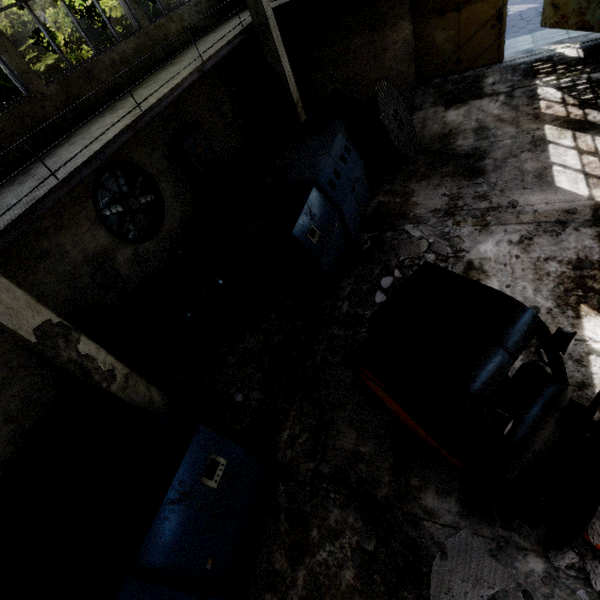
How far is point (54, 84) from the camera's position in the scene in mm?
7237

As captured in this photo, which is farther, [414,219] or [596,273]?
[414,219]

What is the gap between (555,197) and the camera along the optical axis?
23.0 feet

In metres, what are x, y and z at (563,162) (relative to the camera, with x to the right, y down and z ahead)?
(5.77, -3.04, 7.58)

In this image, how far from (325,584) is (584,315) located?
17.4ft

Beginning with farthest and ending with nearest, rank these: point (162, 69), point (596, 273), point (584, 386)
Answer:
point (162, 69)
point (596, 273)
point (584, 386)

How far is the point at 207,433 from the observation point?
430 centimetres

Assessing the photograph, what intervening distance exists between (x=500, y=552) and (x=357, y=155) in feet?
25.7

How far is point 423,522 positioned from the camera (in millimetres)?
4369

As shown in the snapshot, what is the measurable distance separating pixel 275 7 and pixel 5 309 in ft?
35.3

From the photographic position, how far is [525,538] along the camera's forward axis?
13.1ft

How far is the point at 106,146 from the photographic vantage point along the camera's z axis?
583cm

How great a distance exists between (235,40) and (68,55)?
704 cm

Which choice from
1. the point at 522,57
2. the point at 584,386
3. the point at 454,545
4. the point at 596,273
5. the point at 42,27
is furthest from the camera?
the point at 522,57

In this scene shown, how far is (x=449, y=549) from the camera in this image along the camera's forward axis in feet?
13.6

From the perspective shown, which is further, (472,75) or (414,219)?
(472,75)

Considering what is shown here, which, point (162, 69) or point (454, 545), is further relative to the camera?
point (162, 69)

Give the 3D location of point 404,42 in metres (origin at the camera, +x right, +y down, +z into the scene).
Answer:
(3.57, -8.87, 11.57)

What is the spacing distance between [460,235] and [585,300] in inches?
97.1

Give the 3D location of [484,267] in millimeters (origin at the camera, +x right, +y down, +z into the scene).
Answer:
(3461, -625, 6499)

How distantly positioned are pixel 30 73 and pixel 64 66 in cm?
798

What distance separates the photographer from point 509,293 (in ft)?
19.7

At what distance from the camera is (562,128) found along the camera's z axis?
8330 millimetres
